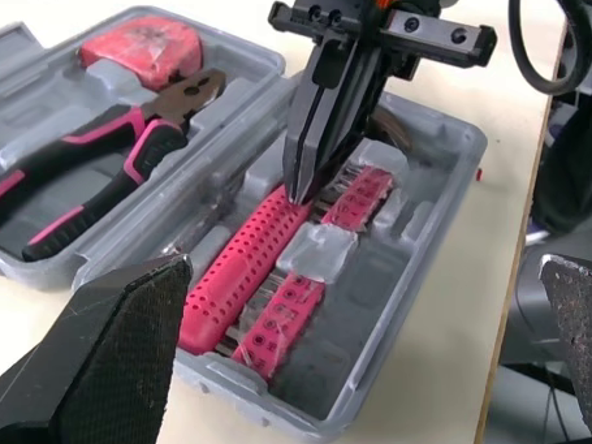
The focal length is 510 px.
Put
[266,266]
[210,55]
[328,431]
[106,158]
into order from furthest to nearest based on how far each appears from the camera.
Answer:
[210,55], [106,158], [266,266], [328,431]

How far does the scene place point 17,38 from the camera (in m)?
0.290

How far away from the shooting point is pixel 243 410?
0.577 feet

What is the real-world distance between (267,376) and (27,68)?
0.219 m

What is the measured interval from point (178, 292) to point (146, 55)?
0.243m

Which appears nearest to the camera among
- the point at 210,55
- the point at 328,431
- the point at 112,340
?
the point at 112,340

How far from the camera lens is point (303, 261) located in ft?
0.730

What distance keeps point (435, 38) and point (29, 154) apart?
0.189 metres

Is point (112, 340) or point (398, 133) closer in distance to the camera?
point (112, 340)

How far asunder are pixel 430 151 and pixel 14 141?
218mm

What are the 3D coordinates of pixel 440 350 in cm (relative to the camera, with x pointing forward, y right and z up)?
(21.9, 6.3, -5.6)

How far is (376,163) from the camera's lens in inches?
10.40

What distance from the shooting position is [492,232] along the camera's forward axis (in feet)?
0.878

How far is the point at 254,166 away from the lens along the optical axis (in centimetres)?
25.4

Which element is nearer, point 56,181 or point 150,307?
point 150,307

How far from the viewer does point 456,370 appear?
213 millimetres

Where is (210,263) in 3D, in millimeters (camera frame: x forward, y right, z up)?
(222, -37, -18)

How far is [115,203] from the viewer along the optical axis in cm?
23.6

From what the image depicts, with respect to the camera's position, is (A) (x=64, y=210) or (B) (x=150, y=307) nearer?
(B) (x=150, y=307)

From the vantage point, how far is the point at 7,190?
0.227 metres

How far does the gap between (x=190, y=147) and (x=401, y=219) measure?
10.9 cm

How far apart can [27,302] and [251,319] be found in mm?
89

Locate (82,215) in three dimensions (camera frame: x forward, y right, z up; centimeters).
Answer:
(22.4, -9.2, 0.3)
